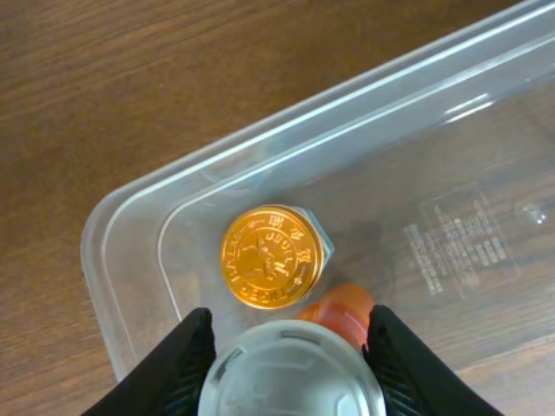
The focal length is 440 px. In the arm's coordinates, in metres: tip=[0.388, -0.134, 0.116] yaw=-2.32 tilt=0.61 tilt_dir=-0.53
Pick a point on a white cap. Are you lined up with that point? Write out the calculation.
White cap: pixel (289, 371)
Spot straight below the gripper: (291, 329)
Gap right in the image ≈ 0.003 m
Gap up in the image ≈ -0.004 m
Image right, in the arm's axes = (cos(yaw), sin(yaw)) = (cos(-2.32), sin(-2.32)) = (-0.681, -0.732)
Image up, in the arm's axes = (-sin(yaw), cos(yaw)) = (0.732, -0.681)
Move = gap right · image right + gap up · image up = 0.003 · (-0.681, -0.732) + (-0.004) · (0.732, -0.681) = (-0.005, 0.001) m
New position = tip + move = (0.388, -0.134) + (-0.005, 0.001) = (0.383, -0.133) m
Distance to move = √((-0.005)² + 0.001²) = 0.005 m
Lined up (within 0.02 m)? 0.005 < 0.02, so yes
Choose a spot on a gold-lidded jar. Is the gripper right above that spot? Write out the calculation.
Gold-lidded jar: pixel (274, 248)
Spot straight below the gripper: (291, 329)
Gap right in the image ≈ -0.016 m
Gap up in the image ≈ 0.015 m
Image right, in the arm's axes = (cos(yaw), sin(yaw)) = (cos(-2.32), sin(-2.32)) = (-0.681, -0.732)
Image up, in the arm's axes = (-sin(yaw), cos(yaw)) = (0.732, -0.681)
Move = gap right · image right + gap up · image up = -0.016 · (-0.681, -0.732) + 0.015 · (0.732, -0.681) = (0.022, 0.001) m
New position = tip + move = (0.388, -0.134) + (0.022, 0.001) = (0.410, -0.133) m
Distance to move = √(0.022² + 0.001²) = 0.022 m
Lined up (within 0.02 m)? 0.022 ≥ 0.02, so no
